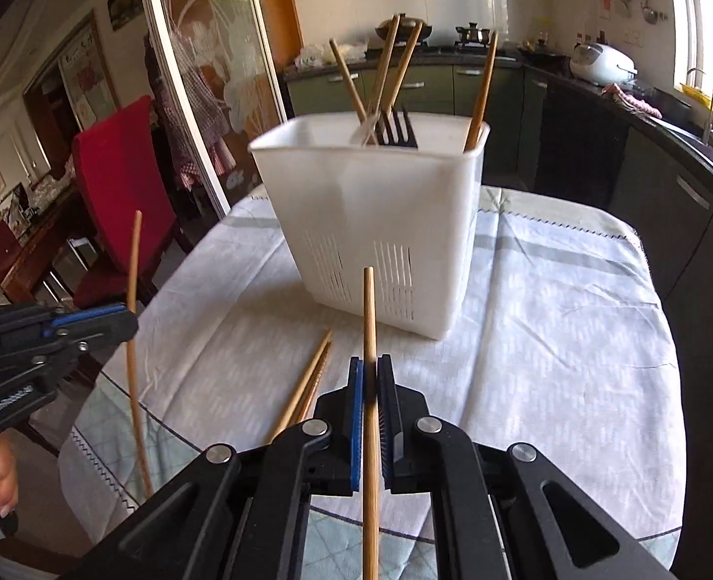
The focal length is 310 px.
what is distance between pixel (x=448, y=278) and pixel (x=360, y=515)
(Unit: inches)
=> ~6.4 inches
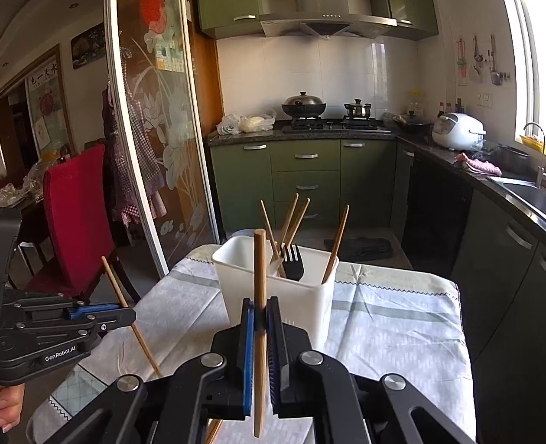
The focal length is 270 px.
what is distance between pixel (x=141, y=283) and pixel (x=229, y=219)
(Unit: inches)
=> ~31.5 inches
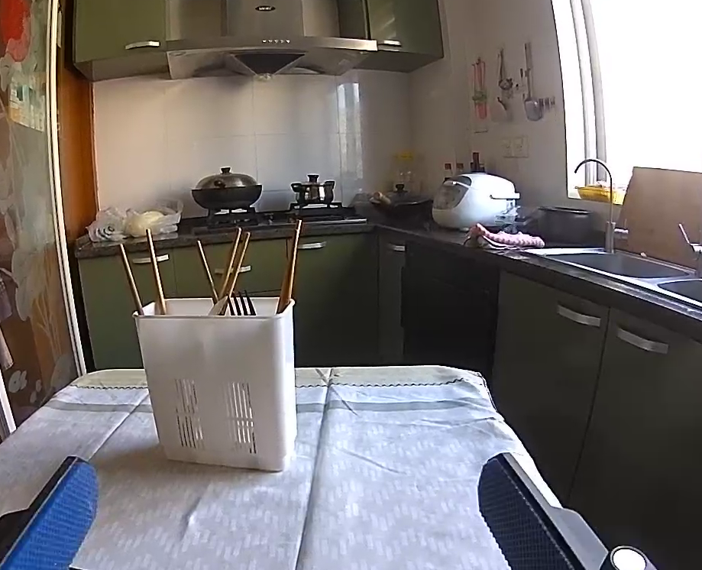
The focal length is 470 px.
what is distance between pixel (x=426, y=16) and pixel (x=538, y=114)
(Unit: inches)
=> ~33.1 inches
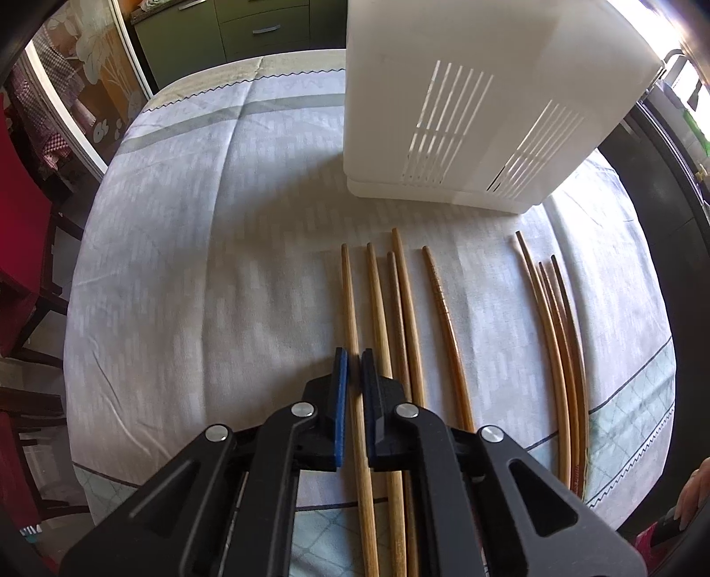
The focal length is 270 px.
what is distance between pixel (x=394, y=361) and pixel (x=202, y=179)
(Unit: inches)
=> ~6.7 inches
